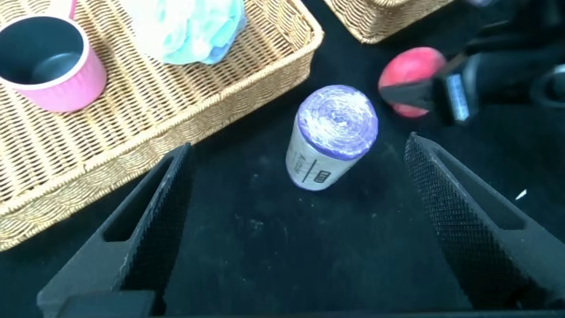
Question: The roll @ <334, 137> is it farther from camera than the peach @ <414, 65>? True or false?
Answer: False.

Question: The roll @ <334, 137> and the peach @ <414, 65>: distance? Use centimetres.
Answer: 14.6 cm.

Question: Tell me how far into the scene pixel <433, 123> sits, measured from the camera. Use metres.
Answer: 0.364 m.

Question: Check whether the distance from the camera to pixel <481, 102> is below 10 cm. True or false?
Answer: False.

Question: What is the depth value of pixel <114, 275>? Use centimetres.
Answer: 6.3 cm.

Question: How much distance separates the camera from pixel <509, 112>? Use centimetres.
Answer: 38.2 cm.

